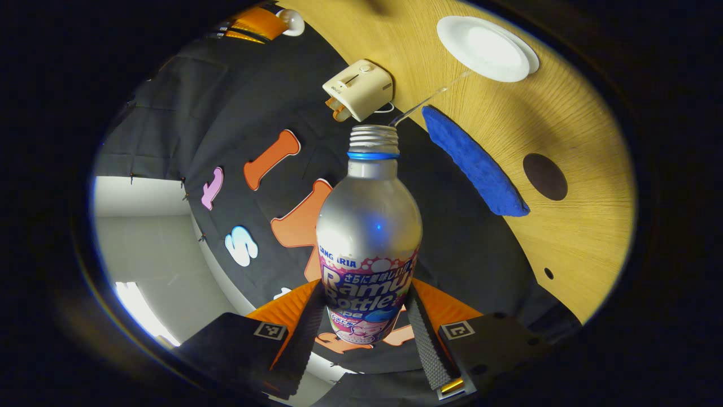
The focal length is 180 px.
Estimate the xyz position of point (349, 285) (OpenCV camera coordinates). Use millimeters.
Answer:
(-7, 52, 95)

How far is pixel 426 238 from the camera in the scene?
49.2cm

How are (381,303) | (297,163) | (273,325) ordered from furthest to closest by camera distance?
(297,163) > (381,303) > (273,325)

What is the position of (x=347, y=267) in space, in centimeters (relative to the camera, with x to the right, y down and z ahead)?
(-0.8, 3.7, 9.0)

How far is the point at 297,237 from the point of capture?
24.11 inches

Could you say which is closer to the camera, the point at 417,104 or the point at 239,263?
the point at 417,104

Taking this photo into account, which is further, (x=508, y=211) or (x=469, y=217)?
(x=469, y=217)

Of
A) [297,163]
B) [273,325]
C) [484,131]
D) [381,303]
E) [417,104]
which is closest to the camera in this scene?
[273,325]

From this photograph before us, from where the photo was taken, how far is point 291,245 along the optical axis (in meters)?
0.62

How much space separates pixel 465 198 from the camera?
0.46m

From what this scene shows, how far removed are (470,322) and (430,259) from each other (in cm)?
45.7

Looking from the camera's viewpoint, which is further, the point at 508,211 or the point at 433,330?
the point at 508,211

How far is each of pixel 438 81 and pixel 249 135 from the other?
0.62 meters

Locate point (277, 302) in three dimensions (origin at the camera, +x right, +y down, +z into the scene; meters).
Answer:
(-0.057, 0.074, 0.096)

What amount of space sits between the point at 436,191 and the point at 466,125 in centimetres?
25.3

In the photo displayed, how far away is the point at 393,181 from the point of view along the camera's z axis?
96 millimetres

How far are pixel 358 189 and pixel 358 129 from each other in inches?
1.48

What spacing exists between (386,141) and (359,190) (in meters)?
0.03

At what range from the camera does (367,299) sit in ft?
0.32

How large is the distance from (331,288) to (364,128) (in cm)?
11.0

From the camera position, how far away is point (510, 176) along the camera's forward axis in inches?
10.57

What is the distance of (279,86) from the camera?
45.4cm

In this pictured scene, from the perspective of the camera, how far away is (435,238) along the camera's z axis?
48.3cm
